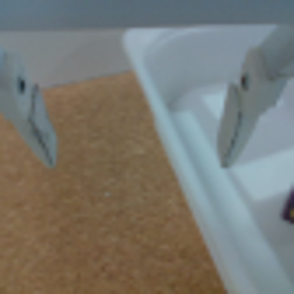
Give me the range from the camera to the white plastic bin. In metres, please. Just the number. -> 0.494
